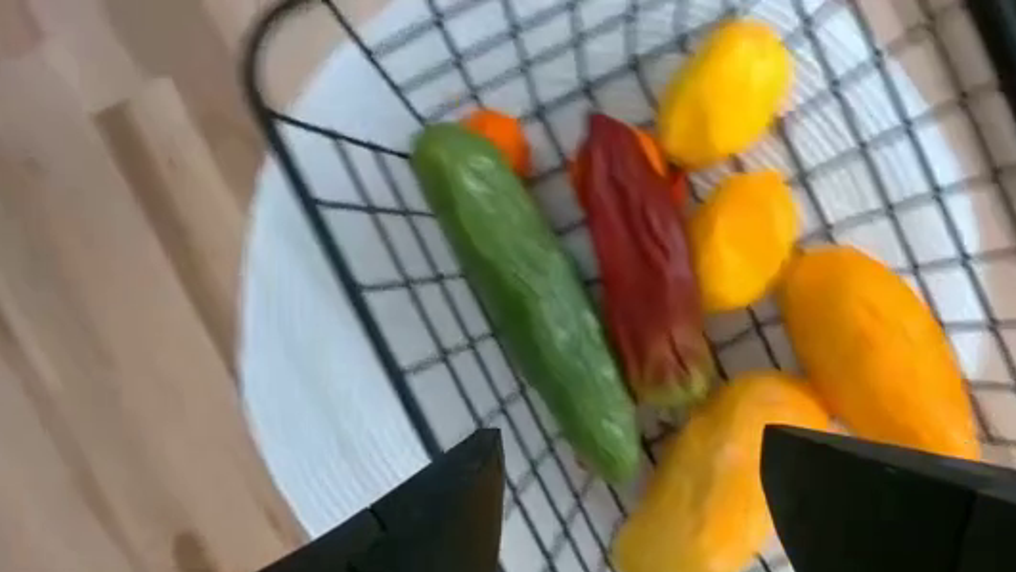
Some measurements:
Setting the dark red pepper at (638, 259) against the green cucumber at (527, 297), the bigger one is the green cucumber.
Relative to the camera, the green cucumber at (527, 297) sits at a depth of 24.9 cm.
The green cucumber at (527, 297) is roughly 4.2 cm across.
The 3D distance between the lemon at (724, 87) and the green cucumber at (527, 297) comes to 12.1 cm.
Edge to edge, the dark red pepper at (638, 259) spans 3.7 cm.
